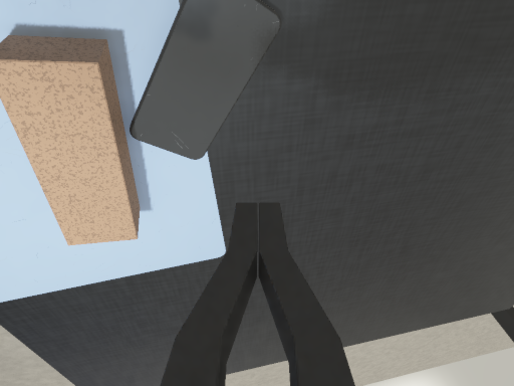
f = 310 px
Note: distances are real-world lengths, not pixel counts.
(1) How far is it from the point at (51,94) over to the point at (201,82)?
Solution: approximately 10.3cm
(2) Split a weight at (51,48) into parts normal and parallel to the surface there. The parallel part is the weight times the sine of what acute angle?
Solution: approximately 90 degrees
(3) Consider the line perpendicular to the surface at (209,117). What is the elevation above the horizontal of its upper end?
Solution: approximately 90 degrees
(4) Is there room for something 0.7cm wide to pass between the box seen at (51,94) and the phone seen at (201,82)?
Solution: no
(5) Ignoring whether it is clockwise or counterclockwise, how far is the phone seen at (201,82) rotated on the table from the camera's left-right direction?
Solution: approximately 57 degrees
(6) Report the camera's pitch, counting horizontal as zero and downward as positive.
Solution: approximately 45 degrees
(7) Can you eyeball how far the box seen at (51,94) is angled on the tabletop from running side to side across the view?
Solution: approximately 84 degrees
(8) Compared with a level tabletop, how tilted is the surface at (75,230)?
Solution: approximately 0 degrees
